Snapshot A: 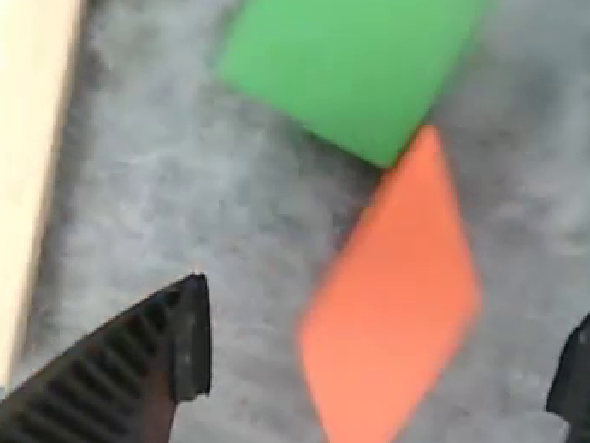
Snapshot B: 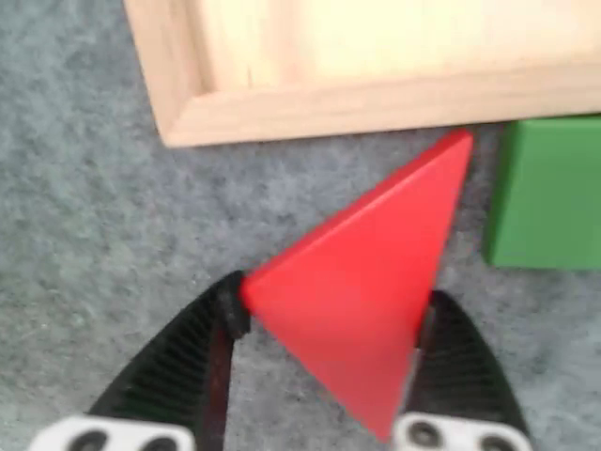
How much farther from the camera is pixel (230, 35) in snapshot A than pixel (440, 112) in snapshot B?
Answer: 0.040 meters.
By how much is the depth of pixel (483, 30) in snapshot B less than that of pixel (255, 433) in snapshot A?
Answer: 0.076 meters.
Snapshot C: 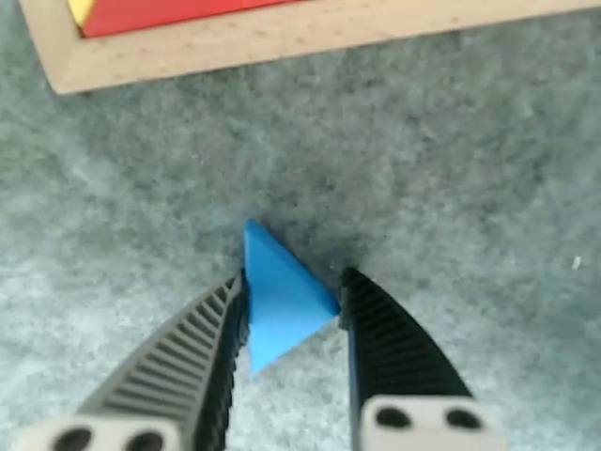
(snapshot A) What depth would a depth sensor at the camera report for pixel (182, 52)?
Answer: 0.137 meters.
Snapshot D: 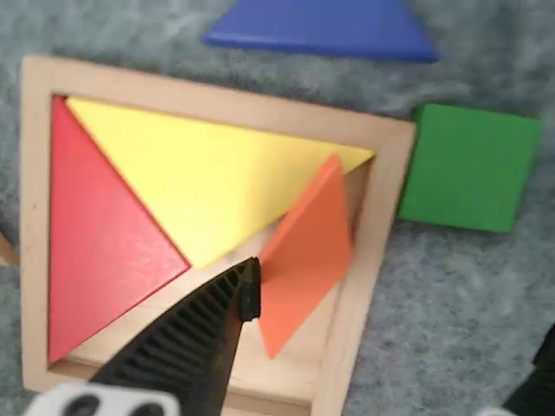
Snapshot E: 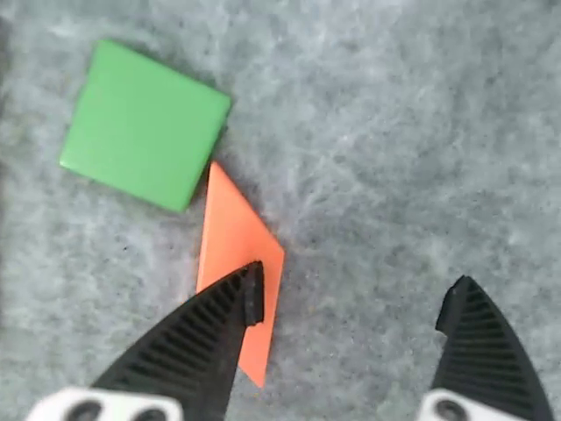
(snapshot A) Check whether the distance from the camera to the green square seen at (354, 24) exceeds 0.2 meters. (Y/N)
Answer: N.
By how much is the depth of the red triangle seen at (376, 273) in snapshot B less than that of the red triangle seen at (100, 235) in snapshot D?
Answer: 0.028 meters.
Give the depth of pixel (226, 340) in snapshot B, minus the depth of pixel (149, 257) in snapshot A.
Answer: -0.043 meters.
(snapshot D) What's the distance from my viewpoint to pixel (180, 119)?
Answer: 0.130 meters.
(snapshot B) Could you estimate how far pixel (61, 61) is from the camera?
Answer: 0.098 meters.
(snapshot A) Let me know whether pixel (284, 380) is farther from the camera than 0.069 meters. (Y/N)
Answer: Y.
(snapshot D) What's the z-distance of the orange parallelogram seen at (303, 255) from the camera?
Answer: 0.134 meters.
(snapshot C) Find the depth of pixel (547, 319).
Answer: 0.119 meters.
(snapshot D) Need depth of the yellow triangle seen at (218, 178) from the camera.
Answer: 0.137 meters.
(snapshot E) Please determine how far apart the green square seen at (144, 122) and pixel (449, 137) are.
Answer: 0.092 meters.
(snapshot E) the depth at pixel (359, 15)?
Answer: 0.114 meters.
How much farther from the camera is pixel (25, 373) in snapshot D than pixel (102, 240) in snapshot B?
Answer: 0.038 meters.
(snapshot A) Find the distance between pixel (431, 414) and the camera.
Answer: 0.170 meters.
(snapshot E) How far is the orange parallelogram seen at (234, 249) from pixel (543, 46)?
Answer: 0.113 meters.
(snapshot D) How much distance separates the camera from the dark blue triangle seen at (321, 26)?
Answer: 0.116 meters.
